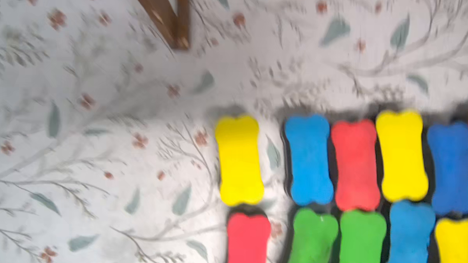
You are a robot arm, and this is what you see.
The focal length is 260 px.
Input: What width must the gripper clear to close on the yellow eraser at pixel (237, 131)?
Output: 3.4 centimeters
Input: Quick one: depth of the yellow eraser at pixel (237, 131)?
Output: 22.6 centimeters
